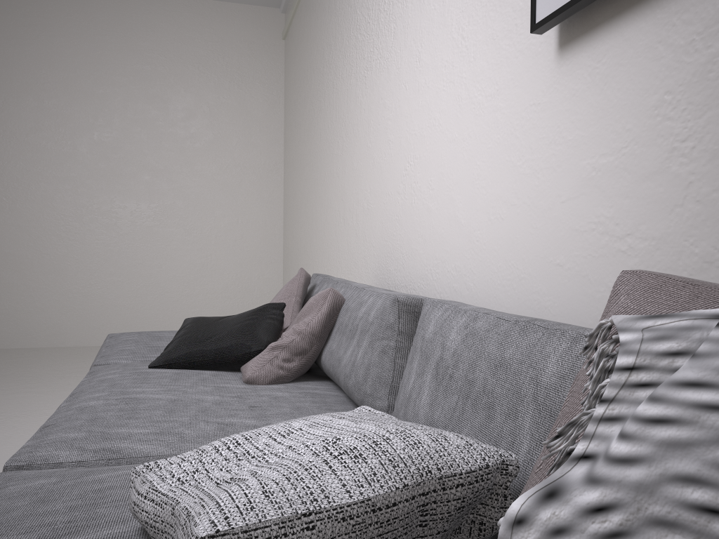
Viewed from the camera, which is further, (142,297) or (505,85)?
(142,297)

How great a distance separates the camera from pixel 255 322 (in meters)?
2.15

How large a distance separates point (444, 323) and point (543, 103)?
0.61m

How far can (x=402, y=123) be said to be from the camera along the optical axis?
2498mm

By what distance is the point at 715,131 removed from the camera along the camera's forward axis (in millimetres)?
982

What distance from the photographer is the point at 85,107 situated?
18.2ft

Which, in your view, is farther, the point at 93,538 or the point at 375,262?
the point at 375,262

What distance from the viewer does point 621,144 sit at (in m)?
1.20

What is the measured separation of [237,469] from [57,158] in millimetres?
5579

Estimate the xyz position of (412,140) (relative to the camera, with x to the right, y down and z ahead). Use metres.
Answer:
(0.11, -0.50, 2.38)

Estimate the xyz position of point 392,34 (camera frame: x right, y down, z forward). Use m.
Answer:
(0.04, -1.00, 2.63)

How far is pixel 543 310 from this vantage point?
1.47 m

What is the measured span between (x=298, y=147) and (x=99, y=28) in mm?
2187

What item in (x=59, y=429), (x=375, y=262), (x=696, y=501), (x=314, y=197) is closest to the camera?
(x=696, y=501)

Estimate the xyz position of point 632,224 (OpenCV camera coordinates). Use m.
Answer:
(0.47, -0.09, 1.17)

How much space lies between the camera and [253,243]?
5985mm

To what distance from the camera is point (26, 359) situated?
16.0 ft

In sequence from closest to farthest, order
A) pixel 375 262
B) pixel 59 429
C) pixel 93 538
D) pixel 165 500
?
pixel 165 500
pixel 93 538
pixel 59 429
pixel 375 262

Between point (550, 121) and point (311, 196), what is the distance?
323 centimetres

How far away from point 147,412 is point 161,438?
190mm

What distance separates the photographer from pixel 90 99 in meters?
5.54

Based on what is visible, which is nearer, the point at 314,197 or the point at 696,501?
the point at 696,501

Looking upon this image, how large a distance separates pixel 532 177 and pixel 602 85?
31 centimetres
